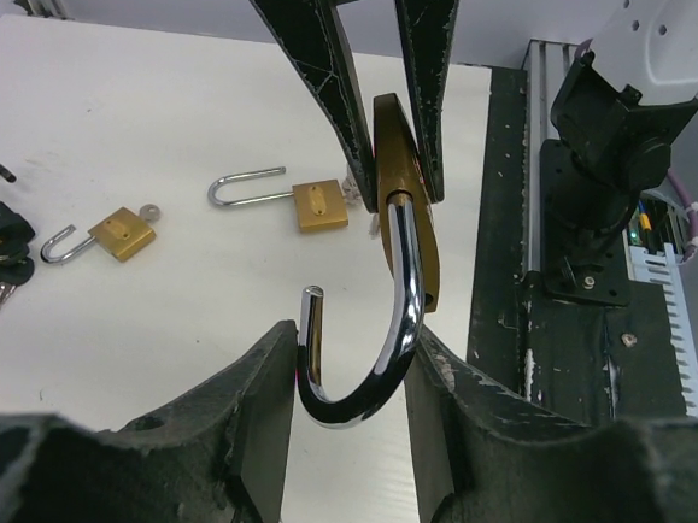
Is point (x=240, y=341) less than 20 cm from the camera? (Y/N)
N.

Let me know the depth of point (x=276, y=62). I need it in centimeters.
Roughly 60.8 cm from the viewpoint.

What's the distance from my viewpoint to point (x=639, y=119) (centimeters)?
The depth is 31.0 cm.

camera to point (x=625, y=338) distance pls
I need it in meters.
About 0.359 m from the camera.

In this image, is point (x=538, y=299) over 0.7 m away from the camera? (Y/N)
N.

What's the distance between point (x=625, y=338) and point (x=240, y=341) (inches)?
About 11.8 in apart.

